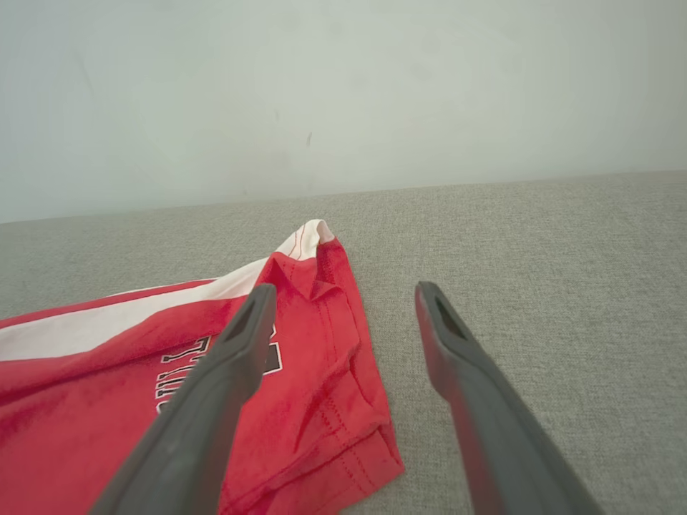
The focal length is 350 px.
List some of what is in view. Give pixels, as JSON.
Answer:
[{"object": "shorts", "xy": [79, 400]}]

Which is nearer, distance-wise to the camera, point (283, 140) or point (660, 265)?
point (660, 265)

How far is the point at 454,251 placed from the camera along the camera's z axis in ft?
0.754

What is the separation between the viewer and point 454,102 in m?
0.387

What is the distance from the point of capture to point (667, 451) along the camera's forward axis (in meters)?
0.116

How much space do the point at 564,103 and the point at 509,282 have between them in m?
0.279

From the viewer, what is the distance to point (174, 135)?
48.0 cm

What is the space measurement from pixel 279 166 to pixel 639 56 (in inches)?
15.90

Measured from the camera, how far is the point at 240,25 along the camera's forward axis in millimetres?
387

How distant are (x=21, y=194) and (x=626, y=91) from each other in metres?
0.867

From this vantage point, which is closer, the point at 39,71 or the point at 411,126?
the point at 411,126

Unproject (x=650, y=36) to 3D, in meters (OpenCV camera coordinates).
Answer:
(0.285, -0.207, 0.315)

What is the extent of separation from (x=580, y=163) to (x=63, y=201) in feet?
2.489

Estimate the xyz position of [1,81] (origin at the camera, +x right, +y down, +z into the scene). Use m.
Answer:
(-0.461, -0.238, 0.483)

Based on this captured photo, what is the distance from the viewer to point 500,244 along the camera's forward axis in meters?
0.226

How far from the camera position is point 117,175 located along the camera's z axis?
1.769 feet

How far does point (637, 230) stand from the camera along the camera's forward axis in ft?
0.689

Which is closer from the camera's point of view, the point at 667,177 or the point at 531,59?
the point at 667,177
